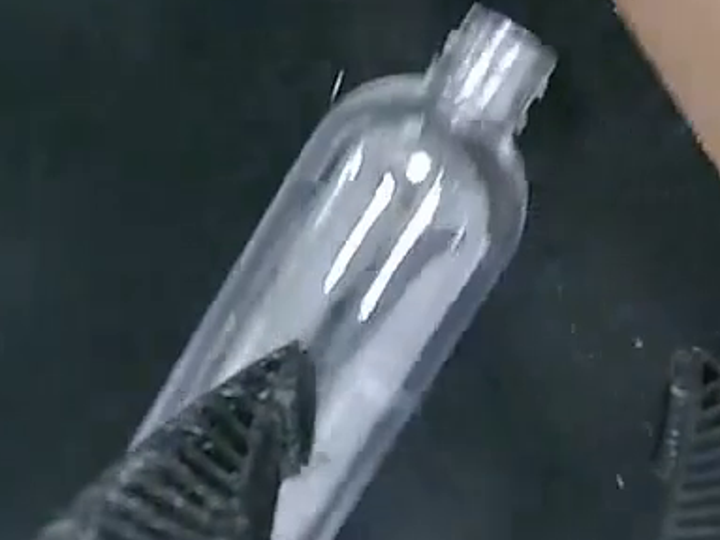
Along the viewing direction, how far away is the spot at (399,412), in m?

0.186

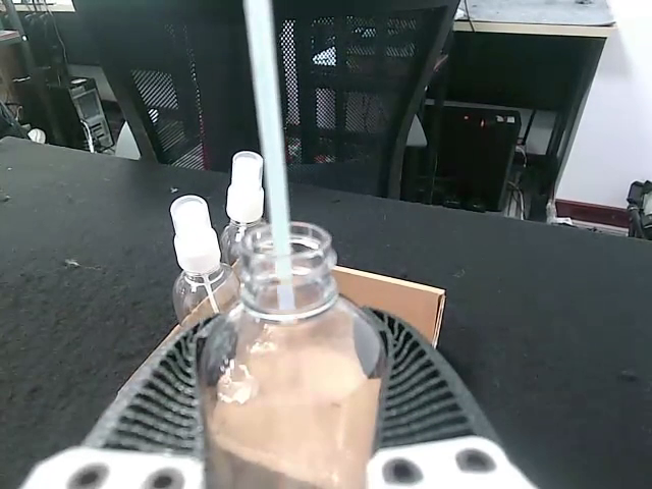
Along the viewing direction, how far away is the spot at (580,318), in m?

0.332

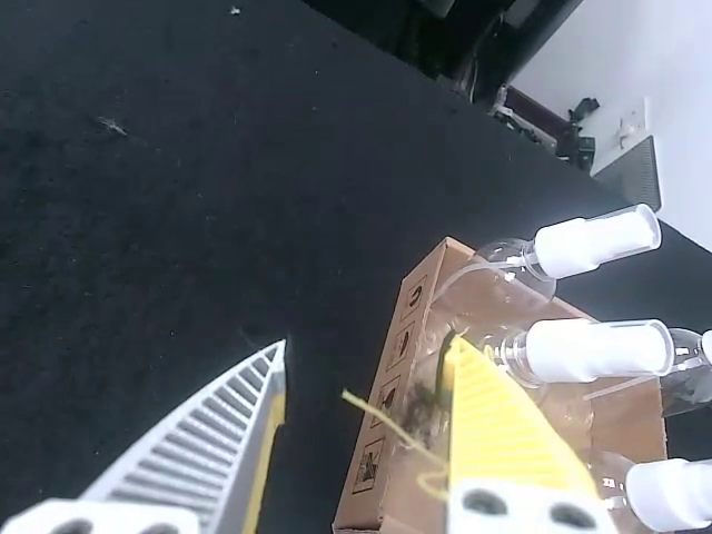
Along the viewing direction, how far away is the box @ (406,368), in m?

0.221

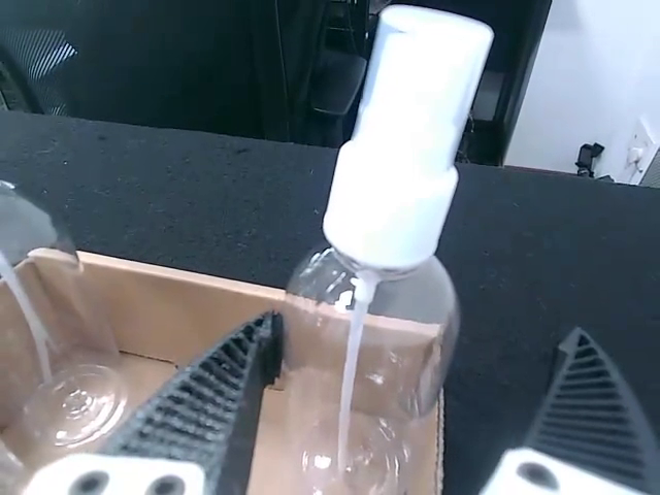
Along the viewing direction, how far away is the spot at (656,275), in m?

0.233

